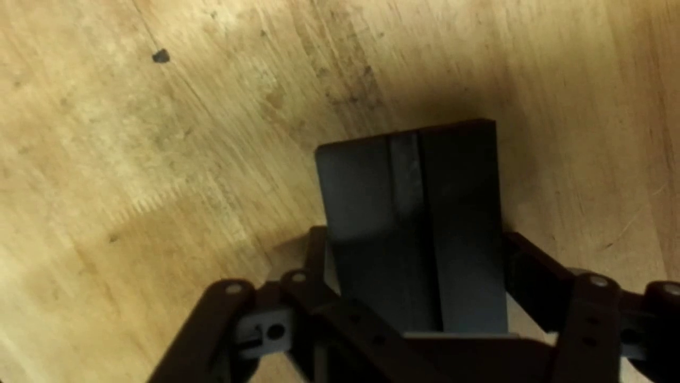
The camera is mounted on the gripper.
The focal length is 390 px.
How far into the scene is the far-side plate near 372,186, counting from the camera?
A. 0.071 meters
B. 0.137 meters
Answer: B. 0.137 meters
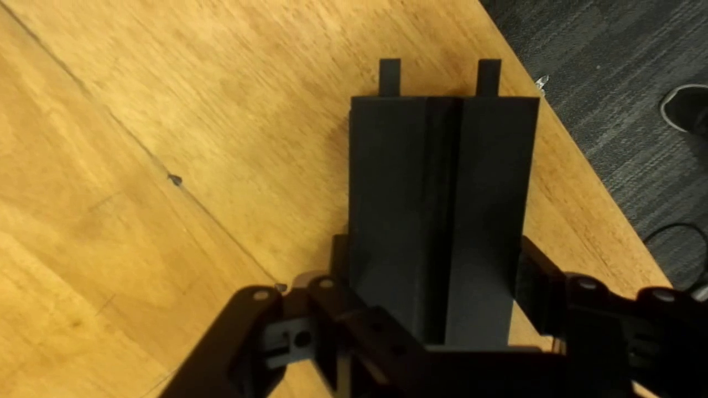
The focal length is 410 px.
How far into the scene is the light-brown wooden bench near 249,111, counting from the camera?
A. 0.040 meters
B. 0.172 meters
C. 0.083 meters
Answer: B. 0.172 meters
